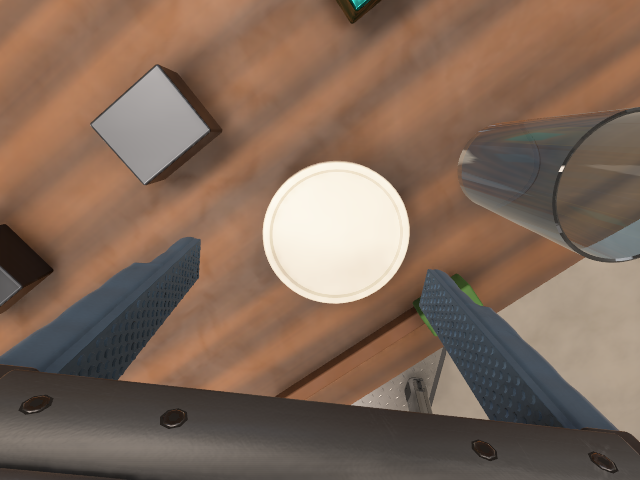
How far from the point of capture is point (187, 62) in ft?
0.826

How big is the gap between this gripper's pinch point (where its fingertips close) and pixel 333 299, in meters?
0.067

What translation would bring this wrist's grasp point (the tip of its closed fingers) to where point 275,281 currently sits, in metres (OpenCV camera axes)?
(-0.033, 0.015, 0.092)

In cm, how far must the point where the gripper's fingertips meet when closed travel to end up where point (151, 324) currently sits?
9.1

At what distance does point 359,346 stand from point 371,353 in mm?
12

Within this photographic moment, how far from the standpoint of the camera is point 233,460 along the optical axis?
0.194ft

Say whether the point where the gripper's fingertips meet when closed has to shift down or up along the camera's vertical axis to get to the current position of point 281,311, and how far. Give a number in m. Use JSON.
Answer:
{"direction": "down", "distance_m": 0.042}

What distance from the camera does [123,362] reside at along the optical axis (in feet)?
0.398

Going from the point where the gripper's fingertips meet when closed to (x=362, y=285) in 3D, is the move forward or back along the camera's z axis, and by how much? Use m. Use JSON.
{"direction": "forward", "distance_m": 0.060}

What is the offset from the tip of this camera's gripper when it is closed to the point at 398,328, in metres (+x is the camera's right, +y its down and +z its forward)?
(0.069, 0.054, 0.092)

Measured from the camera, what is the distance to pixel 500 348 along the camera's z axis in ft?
0.428

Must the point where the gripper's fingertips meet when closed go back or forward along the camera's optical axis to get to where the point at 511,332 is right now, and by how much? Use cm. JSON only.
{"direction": "back", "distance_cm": 6.4}

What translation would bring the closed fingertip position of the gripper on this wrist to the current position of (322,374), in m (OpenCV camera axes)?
(0.006, 0.097, 0.104)

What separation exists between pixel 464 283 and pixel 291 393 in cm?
17.4

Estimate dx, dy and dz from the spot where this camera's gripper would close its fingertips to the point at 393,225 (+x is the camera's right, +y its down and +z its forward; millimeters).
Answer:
(56, -29, 47)

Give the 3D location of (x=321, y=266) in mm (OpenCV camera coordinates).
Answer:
(1, 19, 262)

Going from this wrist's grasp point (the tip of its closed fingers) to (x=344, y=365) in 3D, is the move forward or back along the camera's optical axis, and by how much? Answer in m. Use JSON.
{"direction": "forward", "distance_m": 0.101}

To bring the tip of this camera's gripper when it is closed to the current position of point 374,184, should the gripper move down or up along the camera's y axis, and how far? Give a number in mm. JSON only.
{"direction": "up", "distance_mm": 57}

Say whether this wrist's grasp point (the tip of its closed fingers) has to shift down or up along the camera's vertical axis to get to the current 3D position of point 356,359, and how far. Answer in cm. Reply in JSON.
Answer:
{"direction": "down", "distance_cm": 8.3}
